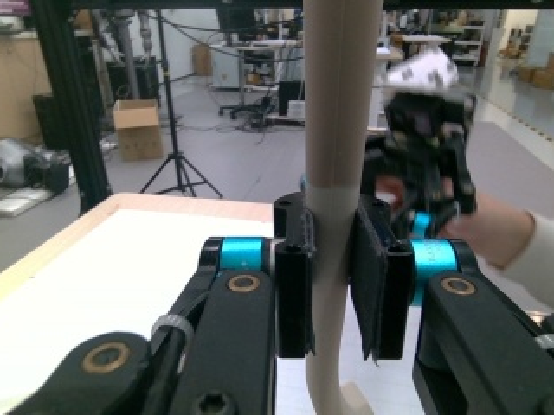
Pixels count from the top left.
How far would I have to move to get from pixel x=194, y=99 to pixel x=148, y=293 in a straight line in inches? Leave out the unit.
172.0
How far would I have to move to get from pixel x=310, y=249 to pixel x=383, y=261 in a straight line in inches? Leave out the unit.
0.6
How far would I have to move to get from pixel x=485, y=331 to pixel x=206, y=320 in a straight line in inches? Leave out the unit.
1.8
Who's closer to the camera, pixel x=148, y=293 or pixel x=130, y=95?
pixel x=148, y=293
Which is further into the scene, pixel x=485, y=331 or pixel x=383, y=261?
pixel x=383, y=261
